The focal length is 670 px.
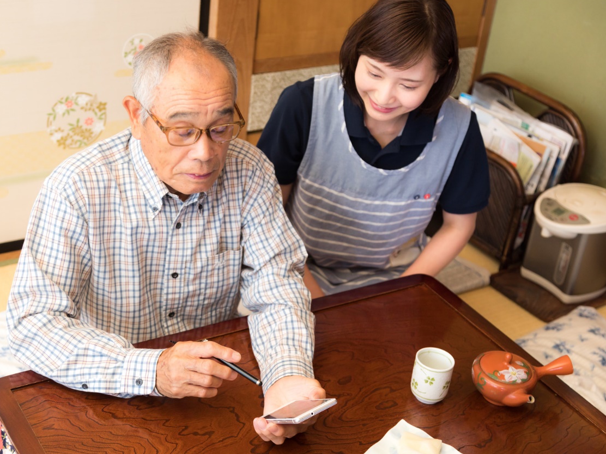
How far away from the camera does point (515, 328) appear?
112 inches

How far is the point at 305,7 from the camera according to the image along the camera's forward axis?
3.14 m

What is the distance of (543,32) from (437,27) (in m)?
1.99

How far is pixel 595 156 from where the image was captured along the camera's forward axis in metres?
3.23

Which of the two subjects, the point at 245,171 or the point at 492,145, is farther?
the point at 492,145

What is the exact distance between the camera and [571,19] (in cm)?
324

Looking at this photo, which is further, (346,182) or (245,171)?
(346,182)

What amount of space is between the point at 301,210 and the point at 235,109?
0.73 m

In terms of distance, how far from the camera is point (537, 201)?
3059 mm

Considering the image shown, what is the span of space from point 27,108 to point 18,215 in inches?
20.0

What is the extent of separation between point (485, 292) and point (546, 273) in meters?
0.30

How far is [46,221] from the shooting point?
1387 mm

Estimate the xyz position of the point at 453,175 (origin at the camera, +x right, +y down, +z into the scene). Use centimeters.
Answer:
(46, -16, 205)

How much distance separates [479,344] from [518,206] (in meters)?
1.67

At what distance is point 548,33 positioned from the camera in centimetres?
336

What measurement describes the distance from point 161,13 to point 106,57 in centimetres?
31

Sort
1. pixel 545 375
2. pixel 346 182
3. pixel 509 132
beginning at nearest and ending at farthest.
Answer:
pixel 545 375 < pixel 346 182 < pixel 509 132

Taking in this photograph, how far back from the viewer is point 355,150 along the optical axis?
199cm

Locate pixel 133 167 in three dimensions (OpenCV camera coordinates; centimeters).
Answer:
(-38, -13, 150)

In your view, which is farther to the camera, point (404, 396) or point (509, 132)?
point (509, 132)

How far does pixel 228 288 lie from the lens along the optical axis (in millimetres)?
1691

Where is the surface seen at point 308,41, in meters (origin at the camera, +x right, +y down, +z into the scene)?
(0.03, -0.89, 3.23)

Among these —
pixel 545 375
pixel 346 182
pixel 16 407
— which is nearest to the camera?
pixel 16 407
